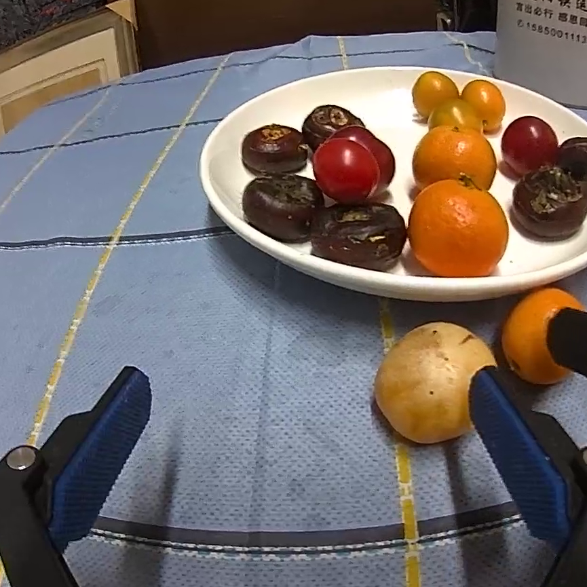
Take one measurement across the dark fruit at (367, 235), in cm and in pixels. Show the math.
True size ≈ 4.1 cm
Edges: (312, 230), (405, 239)
Apparent size = √((405 − 312)² + (239 − 230)²) = 93 px
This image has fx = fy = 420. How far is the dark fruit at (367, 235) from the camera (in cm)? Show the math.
Distance from the camera = focal length × true size ÷ apparent size = 420 × 4.1 ÷ 93 = 18.5 cm
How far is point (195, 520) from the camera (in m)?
0.122
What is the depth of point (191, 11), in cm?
95.5
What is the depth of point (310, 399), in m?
0.155
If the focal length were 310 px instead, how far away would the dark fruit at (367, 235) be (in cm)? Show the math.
Distance from the camera = focal length × true size ÷ apparent size = 310 × 4.1 ÷ 93 = 13.7 cm
